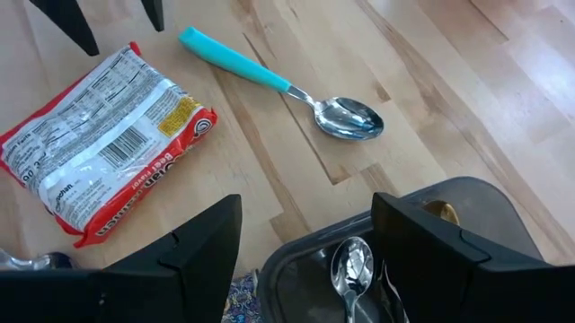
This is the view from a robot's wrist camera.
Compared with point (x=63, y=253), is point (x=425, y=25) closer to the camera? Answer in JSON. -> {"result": false}
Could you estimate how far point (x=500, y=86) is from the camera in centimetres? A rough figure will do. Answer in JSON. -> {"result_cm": 27}
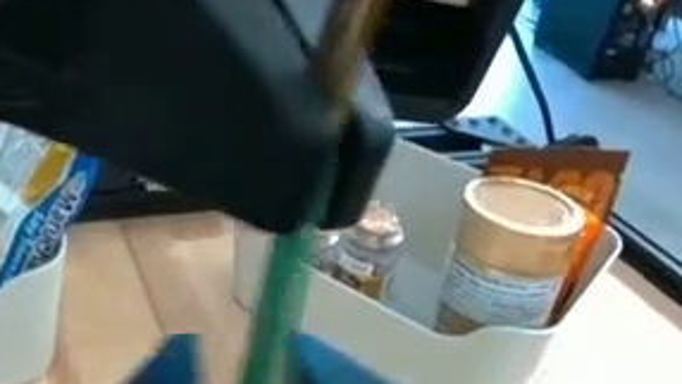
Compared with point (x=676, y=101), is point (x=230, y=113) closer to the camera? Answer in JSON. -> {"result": true}
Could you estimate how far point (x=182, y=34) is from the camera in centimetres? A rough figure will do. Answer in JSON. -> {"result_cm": 8}
